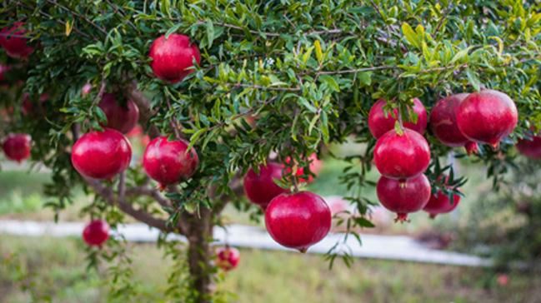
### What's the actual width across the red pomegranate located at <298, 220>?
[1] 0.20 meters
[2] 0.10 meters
2

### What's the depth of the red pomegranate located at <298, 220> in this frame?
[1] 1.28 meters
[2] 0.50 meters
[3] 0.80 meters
1

